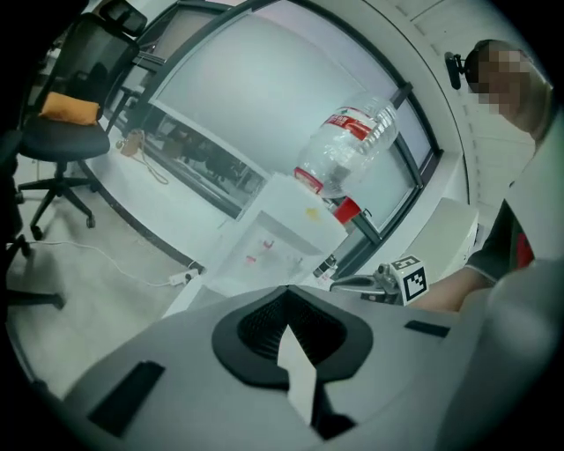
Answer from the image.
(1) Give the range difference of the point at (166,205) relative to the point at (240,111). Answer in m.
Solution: -0.165 m
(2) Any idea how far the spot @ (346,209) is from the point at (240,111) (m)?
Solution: 0.993 m
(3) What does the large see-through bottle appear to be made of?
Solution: Clear plastic
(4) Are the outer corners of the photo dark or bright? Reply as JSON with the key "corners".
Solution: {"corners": "dark"}
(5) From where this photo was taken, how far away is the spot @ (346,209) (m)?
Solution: 0.381 m
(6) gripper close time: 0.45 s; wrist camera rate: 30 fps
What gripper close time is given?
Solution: 0.45 s
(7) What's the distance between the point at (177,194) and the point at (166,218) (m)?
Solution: 0.176 m
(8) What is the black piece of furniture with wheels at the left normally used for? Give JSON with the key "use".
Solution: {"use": "sitting"}
